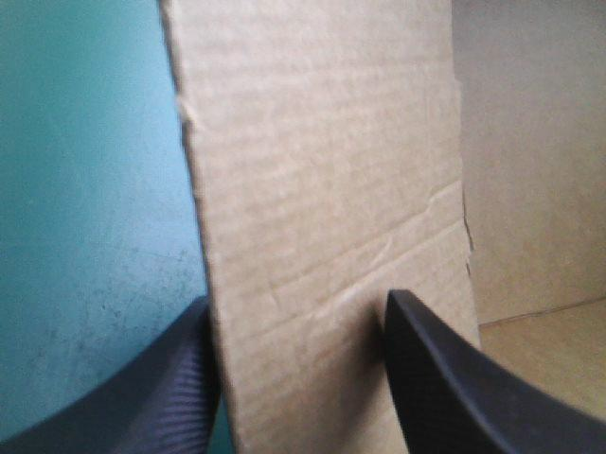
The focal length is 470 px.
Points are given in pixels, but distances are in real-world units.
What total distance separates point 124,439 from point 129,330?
271 millimetres

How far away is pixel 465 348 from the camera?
0.287 ft

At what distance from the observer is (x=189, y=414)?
0.089 meters

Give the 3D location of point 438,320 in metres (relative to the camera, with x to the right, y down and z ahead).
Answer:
(0.029, 0.025, 0.099)

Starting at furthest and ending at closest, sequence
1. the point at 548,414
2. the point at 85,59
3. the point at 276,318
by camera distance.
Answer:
the point at 85,59 > the point at 276,318 > the point at 548,414

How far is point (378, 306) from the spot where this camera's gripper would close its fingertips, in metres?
0.023

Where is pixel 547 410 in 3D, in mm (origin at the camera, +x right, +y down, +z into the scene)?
(35, 30, 68)

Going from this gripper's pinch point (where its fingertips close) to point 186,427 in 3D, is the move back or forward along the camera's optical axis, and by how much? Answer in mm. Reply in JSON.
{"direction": "back", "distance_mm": 34}

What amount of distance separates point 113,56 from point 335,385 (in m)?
0.398

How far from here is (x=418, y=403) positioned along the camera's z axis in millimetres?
93

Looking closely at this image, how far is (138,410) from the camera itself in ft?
0.228

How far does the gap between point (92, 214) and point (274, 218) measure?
284 millimetres

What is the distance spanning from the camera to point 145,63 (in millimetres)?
434

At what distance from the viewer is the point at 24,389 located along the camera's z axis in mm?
274

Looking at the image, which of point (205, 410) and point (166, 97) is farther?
point (166, 97)

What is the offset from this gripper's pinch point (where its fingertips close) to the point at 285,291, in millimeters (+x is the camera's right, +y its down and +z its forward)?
(-5, -12, -18)

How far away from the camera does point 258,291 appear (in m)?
0.096

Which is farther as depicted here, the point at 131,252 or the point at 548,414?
the point at 131,252

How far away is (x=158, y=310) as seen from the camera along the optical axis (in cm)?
32.5

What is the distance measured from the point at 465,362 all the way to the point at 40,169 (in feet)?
1.138

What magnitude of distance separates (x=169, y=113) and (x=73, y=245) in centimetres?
14.7

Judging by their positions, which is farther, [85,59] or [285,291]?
[85,59]

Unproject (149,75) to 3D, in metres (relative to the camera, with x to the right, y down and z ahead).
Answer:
(-0.137, -0.117, 0.429)

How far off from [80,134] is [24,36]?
0.359 feet

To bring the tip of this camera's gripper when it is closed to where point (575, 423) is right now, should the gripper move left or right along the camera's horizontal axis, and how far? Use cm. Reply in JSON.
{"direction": "right", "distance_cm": 3.6}

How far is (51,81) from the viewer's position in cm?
38.8

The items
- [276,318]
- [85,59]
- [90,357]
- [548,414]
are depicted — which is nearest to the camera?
[548,414]
